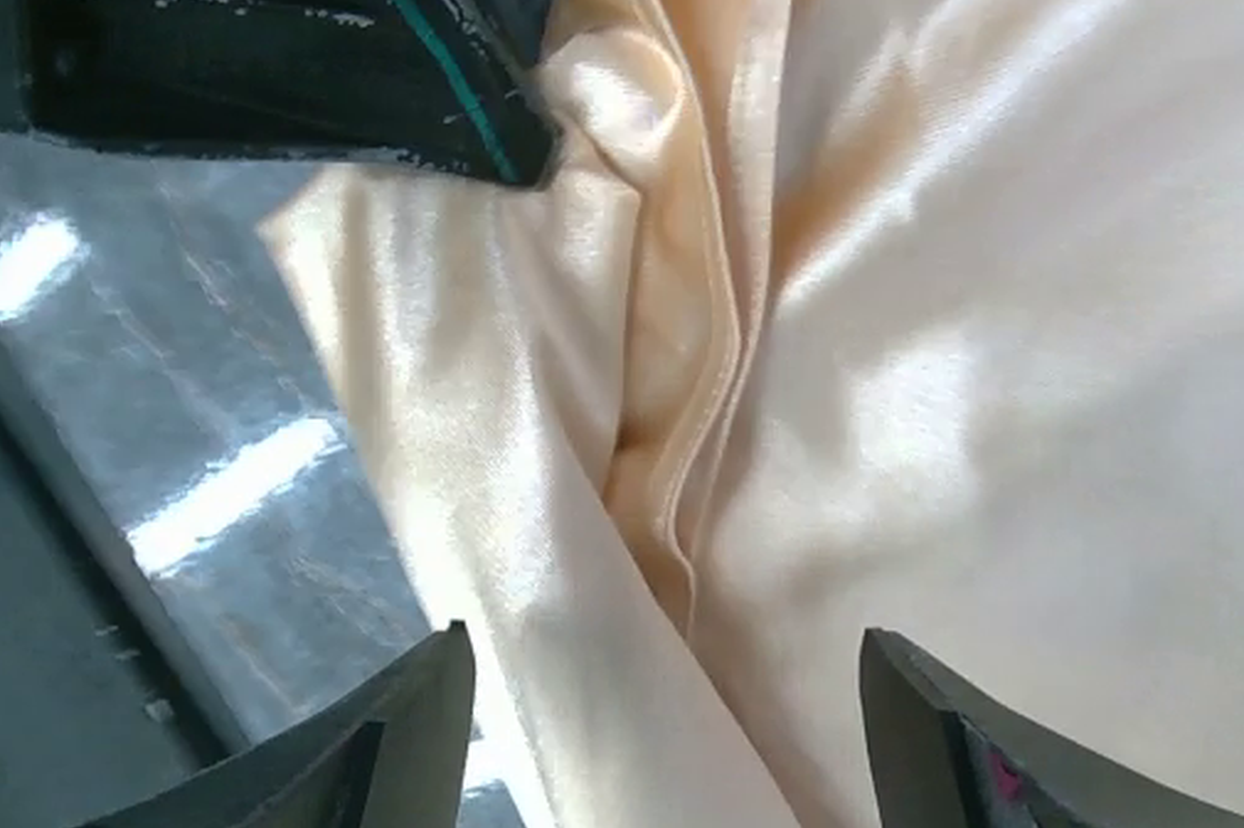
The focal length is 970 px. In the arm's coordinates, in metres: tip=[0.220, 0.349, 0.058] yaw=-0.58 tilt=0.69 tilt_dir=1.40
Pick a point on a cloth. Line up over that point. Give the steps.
Cloth: at (981, 289)
Spot straight below the gripper: (743, 566)
Offset right in the image ≈ 0.042 m
Offset up in the image ≈ 0.054 m
Image right, in the arm's axes = (cos(yaw), sin(yaw)) = (cos(-0.58), sin(-0.58)) = (0.836, -0.548)
Image up, in the arm's axes = (-sin(yaw), cos(yaw)) = (0.548, 0.836)
Move = offset right · image right + offset up · image up = 0.042 · (0.836, -0.548) + 0.054 · (0.548, 0.836) = (0.065, 0.022) m
New position = tip + move = (0.220, 0.349) + (0.065, 0.022) = (0.285, 0.371) m
Distance to move = √(0.065² + 0.022²) = 0.069 m
Lined up before moving (within 0.02 m)? 0.069 ≥ 0.02, so no
